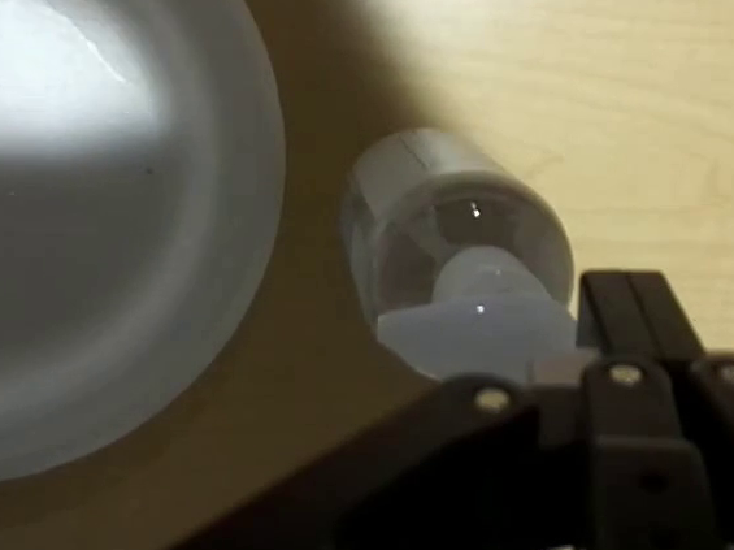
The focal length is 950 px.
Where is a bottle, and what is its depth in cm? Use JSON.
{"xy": [460, 254], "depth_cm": 23.2}
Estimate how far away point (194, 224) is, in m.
0.323
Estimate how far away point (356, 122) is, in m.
0.332
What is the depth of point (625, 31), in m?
0.344
